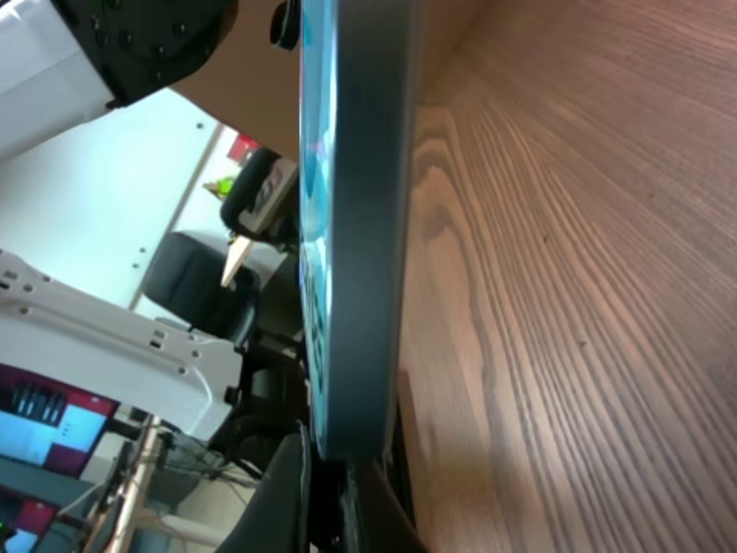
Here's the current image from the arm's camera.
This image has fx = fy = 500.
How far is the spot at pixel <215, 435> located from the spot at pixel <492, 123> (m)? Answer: 0.421 m
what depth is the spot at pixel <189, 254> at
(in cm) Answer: 243.9 cm
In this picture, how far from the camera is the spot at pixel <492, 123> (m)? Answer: 0.550 m
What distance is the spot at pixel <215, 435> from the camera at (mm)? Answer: 356 mm
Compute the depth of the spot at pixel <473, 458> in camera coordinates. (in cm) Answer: 36.8 cm
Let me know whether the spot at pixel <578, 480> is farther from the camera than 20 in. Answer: No
